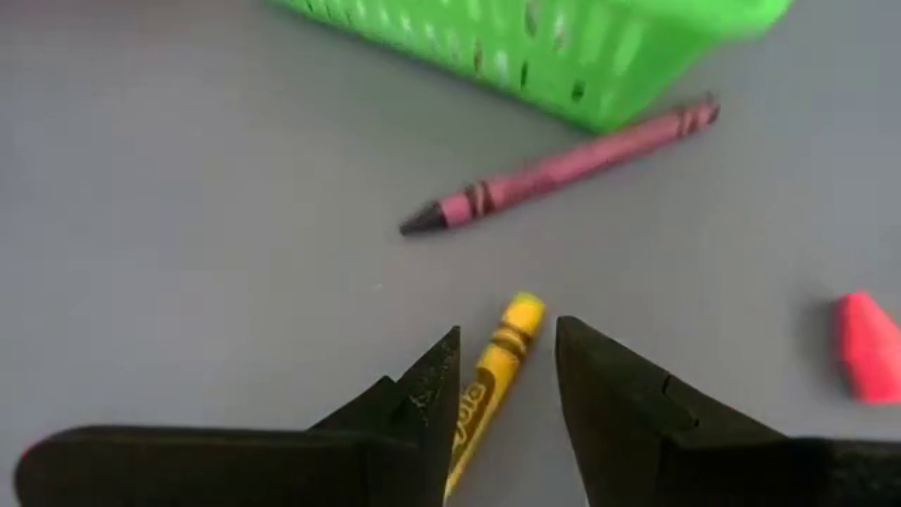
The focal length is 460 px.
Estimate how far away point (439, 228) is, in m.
0.123
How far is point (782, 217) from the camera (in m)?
0.121
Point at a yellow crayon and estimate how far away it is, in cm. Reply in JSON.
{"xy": [492, 380], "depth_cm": 10.5}
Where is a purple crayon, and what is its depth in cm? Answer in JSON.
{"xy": [565, 166], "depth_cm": 12.0}
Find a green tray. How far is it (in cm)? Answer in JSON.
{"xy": [565, 51], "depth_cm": 9.9}
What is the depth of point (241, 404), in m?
0.114
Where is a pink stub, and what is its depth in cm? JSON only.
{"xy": [866, 342], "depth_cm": 10.3}
